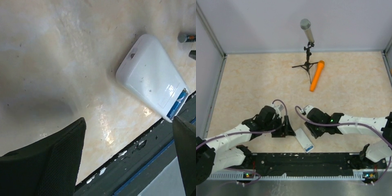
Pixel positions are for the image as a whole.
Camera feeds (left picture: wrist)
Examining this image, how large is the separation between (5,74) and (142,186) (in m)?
0.262

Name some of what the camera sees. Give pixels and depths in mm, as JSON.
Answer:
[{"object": "table", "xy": [189, 37], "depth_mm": 192}]

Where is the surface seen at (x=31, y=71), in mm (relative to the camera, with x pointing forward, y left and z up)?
(127, 43, 18)

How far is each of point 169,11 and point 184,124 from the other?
0.399 feet

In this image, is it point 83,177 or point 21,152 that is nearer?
point 21,152

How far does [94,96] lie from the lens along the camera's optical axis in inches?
6.43

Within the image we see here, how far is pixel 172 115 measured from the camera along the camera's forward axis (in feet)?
0.751

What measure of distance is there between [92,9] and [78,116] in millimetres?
88

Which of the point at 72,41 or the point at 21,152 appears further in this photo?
the point at 72,41

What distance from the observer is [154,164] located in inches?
10.84

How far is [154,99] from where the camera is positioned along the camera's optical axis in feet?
0.610

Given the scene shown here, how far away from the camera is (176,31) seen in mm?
187

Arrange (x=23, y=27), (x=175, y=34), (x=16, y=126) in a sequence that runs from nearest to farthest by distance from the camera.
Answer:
(x=23, y=27) < (x=16, y=126) < (x=175, y=34)

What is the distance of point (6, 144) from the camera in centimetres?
13.9

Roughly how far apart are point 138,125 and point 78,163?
0.361ft

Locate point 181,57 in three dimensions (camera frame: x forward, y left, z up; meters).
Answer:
(0.212, -0.108, 0.053)

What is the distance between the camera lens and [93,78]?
0.155m

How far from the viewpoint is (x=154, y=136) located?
0.250m
